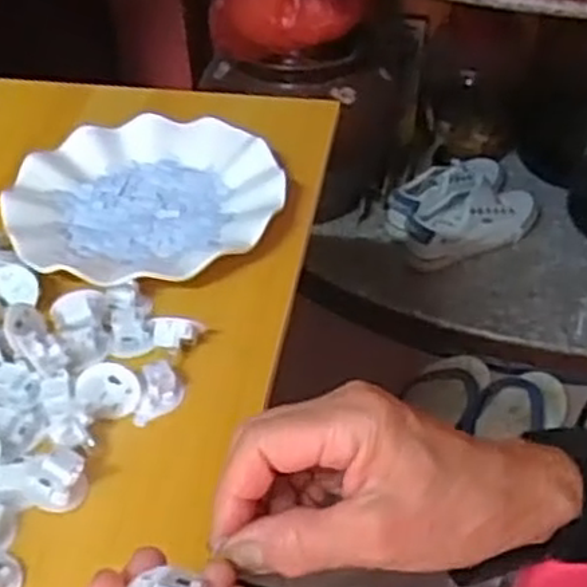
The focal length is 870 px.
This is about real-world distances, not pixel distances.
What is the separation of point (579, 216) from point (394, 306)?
0.38 m

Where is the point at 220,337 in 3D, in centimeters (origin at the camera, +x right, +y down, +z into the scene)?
(-4.3, 2.6, 52.9)

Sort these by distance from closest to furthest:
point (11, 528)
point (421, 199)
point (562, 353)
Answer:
point (11, 528) < point (562, 353) < point (421, 199)

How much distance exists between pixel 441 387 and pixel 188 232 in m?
0.66

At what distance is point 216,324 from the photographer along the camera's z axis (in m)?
0.53

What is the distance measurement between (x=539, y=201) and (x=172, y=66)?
24.39 inches

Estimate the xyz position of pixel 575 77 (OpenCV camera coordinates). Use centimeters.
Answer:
(43.8, -33.6, 132.6)

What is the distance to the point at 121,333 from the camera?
51.7 centimetres

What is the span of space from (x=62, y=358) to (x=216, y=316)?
96 millimetres

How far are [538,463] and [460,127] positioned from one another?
3.803 feet

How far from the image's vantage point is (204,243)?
1.909ft

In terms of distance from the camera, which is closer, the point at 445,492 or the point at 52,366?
the point at 445,492

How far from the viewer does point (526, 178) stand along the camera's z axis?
143.1 cm

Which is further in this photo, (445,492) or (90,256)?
(90,256)

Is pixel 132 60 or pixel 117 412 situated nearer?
pixel 117 412

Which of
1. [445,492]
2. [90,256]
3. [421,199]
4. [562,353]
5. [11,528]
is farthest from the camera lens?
[421,199]

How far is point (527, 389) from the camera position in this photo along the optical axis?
116.2 centimetres

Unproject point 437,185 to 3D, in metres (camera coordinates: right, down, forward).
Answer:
(0.224, -0.168, 1.345)

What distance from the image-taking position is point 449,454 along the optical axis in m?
0.33

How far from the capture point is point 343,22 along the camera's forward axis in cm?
118.1

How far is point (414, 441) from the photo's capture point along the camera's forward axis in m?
0.33

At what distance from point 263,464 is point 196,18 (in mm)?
1210

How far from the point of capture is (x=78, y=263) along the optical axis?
1.862 feet
